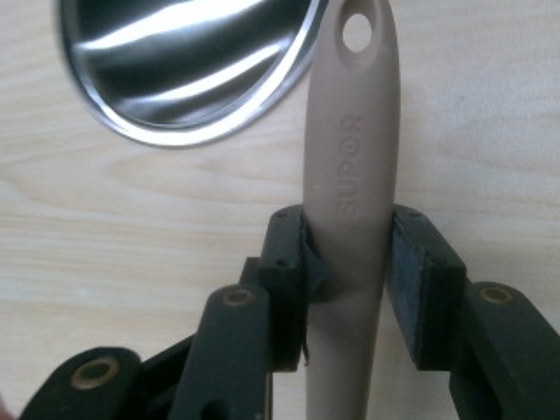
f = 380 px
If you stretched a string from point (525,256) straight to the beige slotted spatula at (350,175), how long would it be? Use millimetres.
about 74 mm
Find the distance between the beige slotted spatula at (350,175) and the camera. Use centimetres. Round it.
about 9 cm
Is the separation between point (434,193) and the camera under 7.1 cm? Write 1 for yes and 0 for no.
0
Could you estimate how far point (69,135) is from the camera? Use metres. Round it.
about 0.20 m
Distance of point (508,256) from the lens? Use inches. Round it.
about 5 in
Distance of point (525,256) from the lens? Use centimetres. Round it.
about 12 cm
